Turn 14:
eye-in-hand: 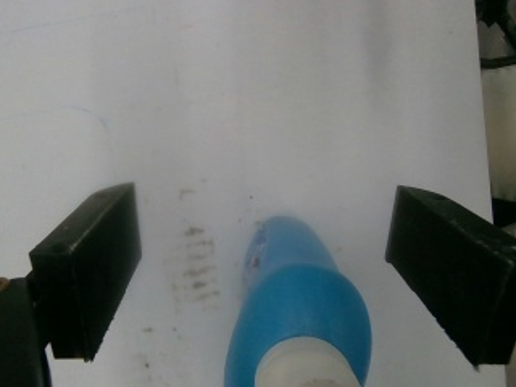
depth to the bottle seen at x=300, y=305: 120 millimeters.
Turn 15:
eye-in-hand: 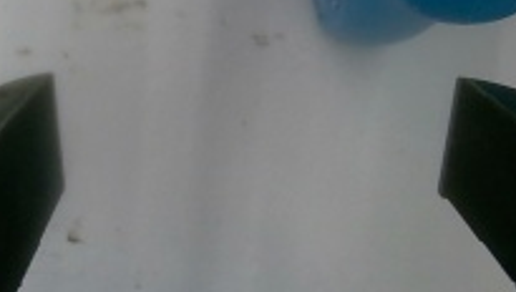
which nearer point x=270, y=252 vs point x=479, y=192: Point x=479, y=192.
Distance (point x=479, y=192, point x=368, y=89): 185 millimeters.
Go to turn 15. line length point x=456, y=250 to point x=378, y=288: 43 millimeters.
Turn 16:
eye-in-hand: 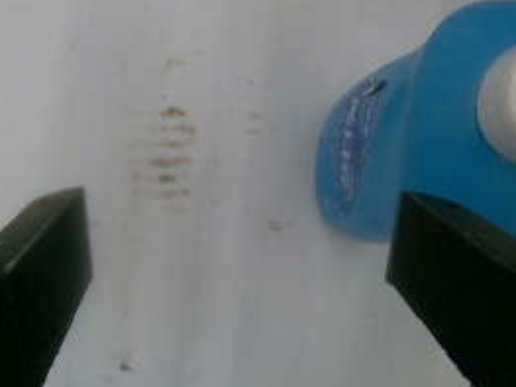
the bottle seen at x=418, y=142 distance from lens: 132 millimeters.
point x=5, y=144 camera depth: 279 millimeters.
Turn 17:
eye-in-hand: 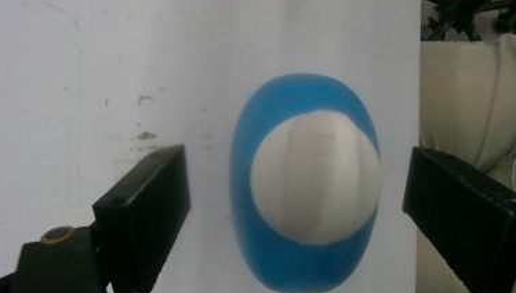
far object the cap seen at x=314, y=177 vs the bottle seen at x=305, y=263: The bottle.
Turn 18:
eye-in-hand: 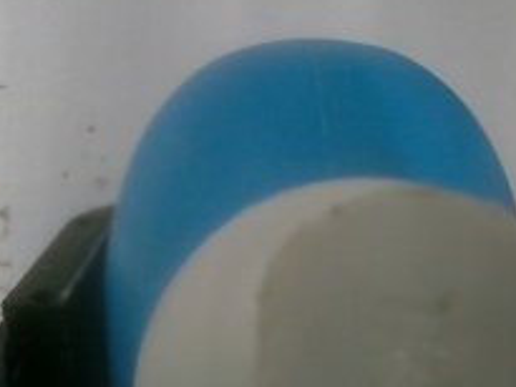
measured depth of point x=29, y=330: 74 millimeters.
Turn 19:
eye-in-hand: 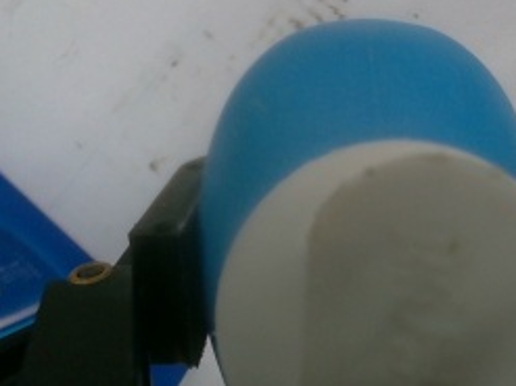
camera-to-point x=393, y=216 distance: 59 millimeters.
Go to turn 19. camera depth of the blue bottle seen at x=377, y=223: 59 millimeters.
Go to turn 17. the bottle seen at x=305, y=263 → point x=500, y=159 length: 420 millimeters.
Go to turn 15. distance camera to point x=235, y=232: 289 millimeters.
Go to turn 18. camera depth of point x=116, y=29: 222 millimeters.
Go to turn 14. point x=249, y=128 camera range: 284 millimeters.
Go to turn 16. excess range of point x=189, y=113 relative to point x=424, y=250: 191 millimeters.
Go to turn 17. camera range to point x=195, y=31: 266 millimeters.
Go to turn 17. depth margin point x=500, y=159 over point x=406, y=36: 125 millimeters.
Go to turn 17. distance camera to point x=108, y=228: 70 millimeters.
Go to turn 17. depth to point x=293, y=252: 90 millimeters.
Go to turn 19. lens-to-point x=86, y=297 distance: 72 millimeters.
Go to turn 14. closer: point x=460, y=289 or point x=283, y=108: Point x=460, y=289.
